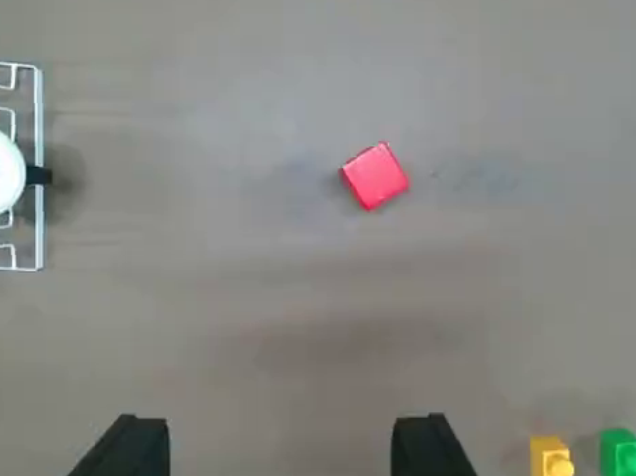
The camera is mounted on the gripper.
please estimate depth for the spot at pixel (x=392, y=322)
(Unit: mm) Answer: 615
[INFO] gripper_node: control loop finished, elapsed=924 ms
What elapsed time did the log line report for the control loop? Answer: The log reported an elapsed time of 924 ms.
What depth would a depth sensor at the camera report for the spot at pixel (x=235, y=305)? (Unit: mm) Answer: 612
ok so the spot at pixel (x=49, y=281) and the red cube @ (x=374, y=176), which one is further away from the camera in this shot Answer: spot at pixel (x=49, y=281)
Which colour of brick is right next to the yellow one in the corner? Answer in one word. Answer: Green
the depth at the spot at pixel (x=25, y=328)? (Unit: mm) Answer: 613
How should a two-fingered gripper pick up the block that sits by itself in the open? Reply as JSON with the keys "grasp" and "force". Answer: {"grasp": "rotate to line the fingers up with two opposite sides, then close", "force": "gentle"}
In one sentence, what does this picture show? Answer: A gripper's two dark fingers reach in over a plain grey surface that holds a red block, yellow and green toy bricks, and part of a white wire rack with a round white object.
